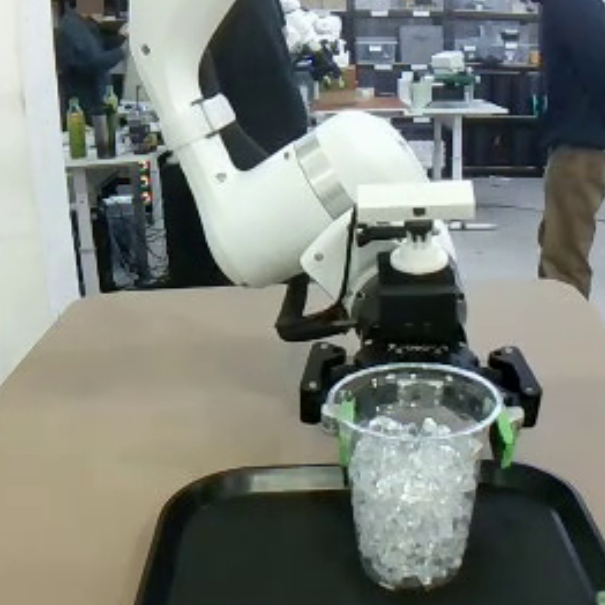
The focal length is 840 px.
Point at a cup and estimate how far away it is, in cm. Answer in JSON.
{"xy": [407, 467], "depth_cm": 39.2}
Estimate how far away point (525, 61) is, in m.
5.509
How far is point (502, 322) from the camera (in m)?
0.823
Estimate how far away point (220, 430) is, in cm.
62.9
